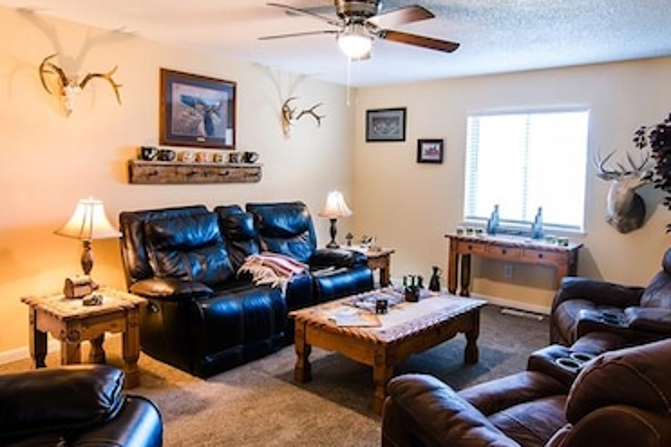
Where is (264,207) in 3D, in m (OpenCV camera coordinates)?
(-0.66, -0.16, 5.02)

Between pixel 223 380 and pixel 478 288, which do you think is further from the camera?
pixel 478 288

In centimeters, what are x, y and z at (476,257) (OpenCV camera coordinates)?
(149, 36, 567)

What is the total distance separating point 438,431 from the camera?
5.83 feet

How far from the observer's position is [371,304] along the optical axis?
3.65 meters

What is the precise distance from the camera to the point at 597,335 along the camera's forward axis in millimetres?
2996

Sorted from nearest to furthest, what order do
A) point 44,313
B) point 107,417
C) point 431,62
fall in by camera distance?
1. point 107,417
2. point 44,313
3. point 431,62

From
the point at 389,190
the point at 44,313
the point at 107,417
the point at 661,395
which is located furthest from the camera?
the point at 389,190

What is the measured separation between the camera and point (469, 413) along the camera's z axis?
71.4 inches

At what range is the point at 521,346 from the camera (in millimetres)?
4240

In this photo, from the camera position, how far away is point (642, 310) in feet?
9.99

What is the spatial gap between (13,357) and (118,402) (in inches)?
93.4

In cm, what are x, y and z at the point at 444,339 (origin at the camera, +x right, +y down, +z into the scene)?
(71, 75, 351)

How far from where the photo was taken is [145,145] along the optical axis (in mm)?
4465

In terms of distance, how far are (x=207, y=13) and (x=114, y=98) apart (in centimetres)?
120

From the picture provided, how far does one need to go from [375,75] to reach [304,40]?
1561 mm

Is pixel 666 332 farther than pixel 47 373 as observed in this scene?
Yes

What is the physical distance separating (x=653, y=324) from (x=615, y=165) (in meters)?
2.42

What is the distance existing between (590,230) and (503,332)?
1.33m

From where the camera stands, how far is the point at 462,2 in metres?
3.18

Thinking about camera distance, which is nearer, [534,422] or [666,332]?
[534,422]

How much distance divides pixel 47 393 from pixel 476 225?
4670mm

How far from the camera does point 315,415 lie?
3.03m
